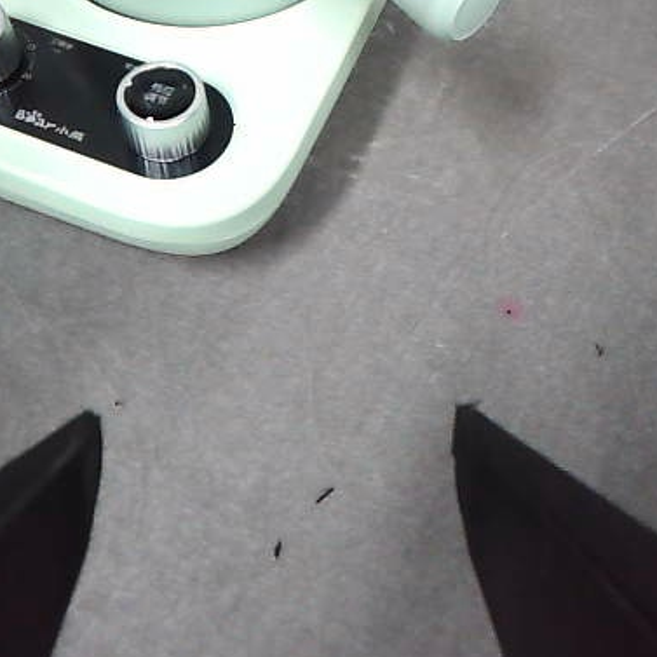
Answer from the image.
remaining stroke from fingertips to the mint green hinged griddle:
22.6 cm
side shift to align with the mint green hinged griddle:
left 6.2 cm
